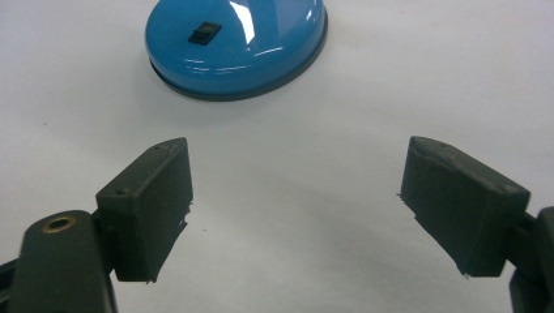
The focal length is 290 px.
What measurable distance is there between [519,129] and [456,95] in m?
0.038

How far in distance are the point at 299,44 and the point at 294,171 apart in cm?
8.7

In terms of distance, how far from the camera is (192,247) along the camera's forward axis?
0.489 ft

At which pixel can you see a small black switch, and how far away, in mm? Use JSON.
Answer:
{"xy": [204, 31], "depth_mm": 195}

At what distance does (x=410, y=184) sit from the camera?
0.304 ft

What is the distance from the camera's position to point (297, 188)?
15.9cm

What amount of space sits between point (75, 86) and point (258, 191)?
0.592 feet

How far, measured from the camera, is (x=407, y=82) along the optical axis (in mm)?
186

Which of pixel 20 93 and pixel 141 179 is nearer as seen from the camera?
pixel 141 179

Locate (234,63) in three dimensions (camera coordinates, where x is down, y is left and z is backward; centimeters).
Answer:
(-6.0, 2.7, -18.4)

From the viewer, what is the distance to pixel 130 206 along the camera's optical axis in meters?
0.065

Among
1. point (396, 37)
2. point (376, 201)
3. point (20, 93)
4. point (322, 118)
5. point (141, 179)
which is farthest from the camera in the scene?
point (20, 93)

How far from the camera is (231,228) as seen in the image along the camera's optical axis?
0.497 feet

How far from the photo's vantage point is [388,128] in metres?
0.171

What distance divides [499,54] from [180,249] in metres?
0.235

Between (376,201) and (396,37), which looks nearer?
(376,201)

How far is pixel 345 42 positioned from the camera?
0.696 feet

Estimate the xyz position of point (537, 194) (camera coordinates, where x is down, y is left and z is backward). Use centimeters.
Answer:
(1.9, -13.1, -14.1)
